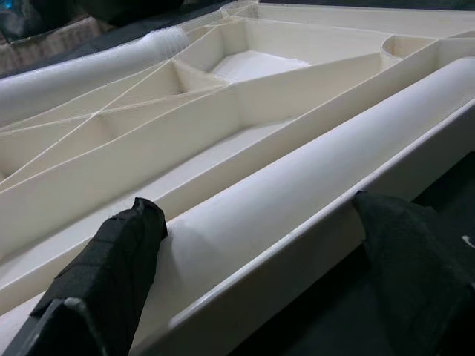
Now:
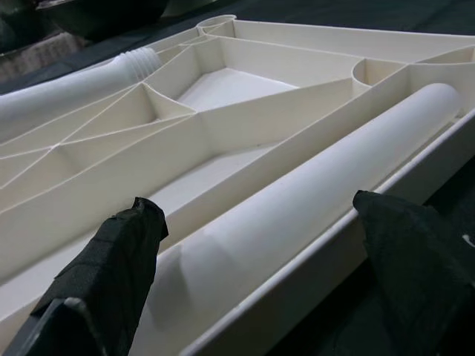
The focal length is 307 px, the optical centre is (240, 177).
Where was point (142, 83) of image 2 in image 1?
[172, 59]
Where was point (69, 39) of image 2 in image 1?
[92, 24]
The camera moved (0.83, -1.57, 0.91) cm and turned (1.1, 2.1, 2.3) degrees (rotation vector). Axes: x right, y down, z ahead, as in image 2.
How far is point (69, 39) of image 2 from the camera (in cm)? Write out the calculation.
In image 1: (92, 24)
Lens distortion: small
Without the rotation = (92, 24) rotated by (-1.1, -2.1, -2.3) degrees = (73, 35)
Parallax in x = 73 − 69 = 4 px, too small to triangulate
Depth ≈ 84.3 cm
